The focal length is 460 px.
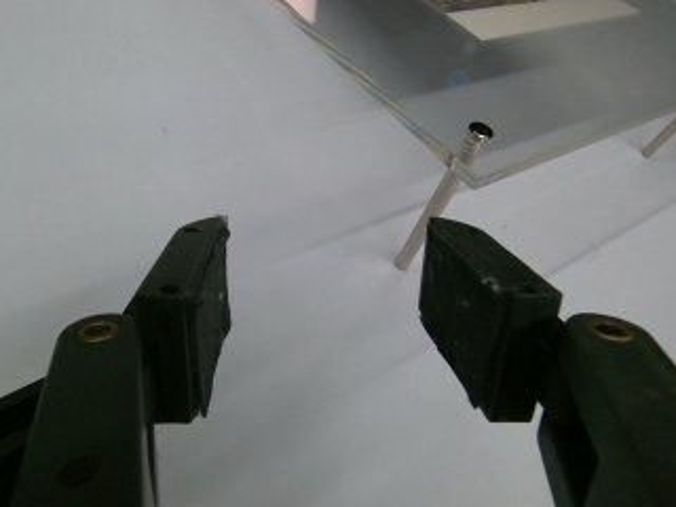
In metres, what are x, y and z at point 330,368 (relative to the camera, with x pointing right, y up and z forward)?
(-0.003, -0.041, 0.164)

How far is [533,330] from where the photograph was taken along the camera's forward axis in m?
0.080

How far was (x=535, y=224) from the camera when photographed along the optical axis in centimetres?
23.9

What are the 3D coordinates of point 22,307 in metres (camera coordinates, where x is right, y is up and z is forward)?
(-0.101, -0.017, 0.137)

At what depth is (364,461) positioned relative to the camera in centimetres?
15.3

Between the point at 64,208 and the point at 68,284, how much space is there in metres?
0.030

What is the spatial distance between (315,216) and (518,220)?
0.106m

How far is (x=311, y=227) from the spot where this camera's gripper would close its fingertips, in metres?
0.083

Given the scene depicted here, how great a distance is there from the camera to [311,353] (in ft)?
0.539

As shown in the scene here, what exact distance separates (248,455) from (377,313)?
0.071 metres

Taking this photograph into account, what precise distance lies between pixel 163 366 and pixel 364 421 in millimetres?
101

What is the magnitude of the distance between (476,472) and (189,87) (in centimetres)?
19.5

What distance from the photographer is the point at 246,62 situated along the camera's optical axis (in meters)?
0.223

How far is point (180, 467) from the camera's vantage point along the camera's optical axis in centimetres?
13.3

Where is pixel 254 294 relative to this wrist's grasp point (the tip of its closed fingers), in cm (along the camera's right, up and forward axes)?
(-2.6, -2.0, 6.0)

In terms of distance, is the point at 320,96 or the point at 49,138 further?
the point at 320,96

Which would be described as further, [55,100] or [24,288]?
[55,100]

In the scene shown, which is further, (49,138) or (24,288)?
(49,138)

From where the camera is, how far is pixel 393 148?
0.229 meters

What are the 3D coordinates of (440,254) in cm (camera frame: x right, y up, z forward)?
(2.1, 0.0, 10.0)

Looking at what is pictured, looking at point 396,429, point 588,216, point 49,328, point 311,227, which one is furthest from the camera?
point 588,216

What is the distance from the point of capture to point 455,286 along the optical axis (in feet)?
0.308

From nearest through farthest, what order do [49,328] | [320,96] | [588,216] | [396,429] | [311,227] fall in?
[49,328]
[396,429]
[311,227]
[320,96]
[588,216]

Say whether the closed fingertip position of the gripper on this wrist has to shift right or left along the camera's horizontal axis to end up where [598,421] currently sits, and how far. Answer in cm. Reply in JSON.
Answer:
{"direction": "right", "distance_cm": 3.9}

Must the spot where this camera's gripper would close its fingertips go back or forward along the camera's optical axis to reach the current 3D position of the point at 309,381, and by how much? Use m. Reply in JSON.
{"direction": "forward", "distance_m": 0.052}

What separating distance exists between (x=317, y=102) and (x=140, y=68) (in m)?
0.084

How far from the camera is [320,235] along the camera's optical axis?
19.0cm
